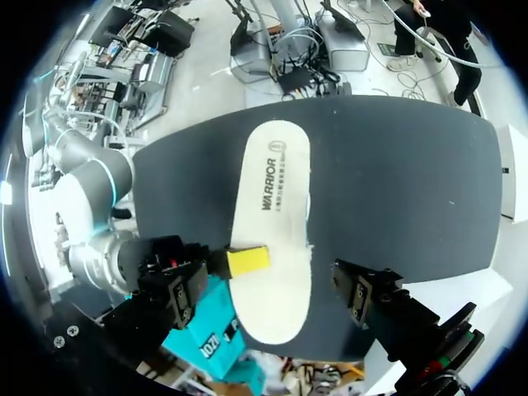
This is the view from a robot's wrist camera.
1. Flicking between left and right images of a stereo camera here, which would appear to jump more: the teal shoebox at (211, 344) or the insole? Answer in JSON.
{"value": "the insole"}
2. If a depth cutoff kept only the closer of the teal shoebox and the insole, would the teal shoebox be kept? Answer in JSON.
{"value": "no"}
